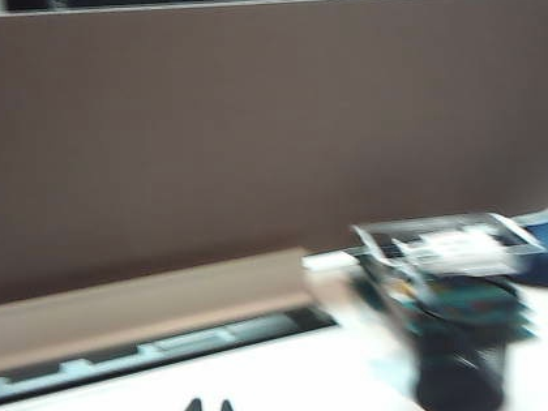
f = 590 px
The picture puts the spot at (427, 38) at a depth of 69.6cm.
Looking through the camera, the spot at (236, 409) is about 52.9cm away.
The distance from the spot at (427, 38) to the spot at (386, 175) is 17.2cm.
